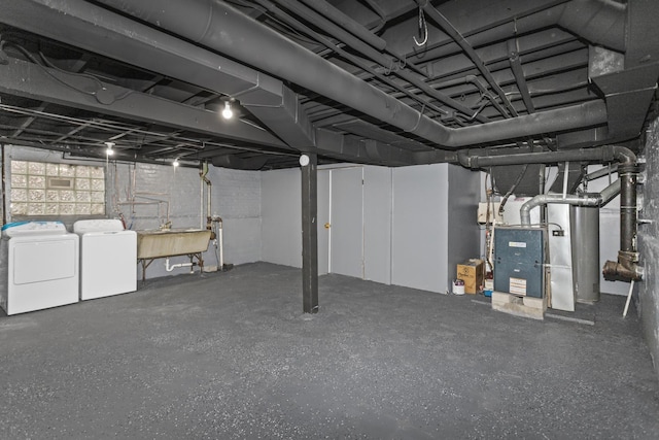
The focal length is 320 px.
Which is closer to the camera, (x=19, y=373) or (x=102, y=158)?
(x=19, y=373)

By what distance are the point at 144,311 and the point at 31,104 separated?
2.54 metres

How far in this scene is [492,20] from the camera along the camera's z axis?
1.68m

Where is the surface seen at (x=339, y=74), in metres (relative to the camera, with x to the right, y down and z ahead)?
(0.06, -0.88, 1.95)

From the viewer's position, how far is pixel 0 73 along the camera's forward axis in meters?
1.94

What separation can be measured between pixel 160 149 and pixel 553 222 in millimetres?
6003

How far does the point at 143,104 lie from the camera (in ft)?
8.35

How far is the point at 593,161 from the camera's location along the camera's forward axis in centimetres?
420

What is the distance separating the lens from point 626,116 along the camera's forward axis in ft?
7.84

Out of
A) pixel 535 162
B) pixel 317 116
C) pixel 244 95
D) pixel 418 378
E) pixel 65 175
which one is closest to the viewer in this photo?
pixel 244 95

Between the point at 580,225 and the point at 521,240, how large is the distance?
1231mm

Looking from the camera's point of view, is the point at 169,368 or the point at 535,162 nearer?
the point at 169,368

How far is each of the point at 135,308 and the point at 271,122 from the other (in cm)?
322

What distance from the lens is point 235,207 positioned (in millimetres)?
7285

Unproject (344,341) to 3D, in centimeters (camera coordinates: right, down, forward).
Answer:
(15, 119, 314)

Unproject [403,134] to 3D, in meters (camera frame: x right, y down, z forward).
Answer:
(0.92, -1.07, 4.02)

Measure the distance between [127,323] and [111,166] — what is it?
124 inches

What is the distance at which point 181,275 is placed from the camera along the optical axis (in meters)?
6.17

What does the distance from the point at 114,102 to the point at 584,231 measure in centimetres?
575

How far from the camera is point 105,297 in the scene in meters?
4.72

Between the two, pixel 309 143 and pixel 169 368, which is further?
pixel 309 143

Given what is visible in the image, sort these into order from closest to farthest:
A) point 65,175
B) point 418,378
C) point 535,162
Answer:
point 418,378 < point 535,162 < point 65,175

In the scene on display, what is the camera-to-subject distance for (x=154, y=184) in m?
6.06
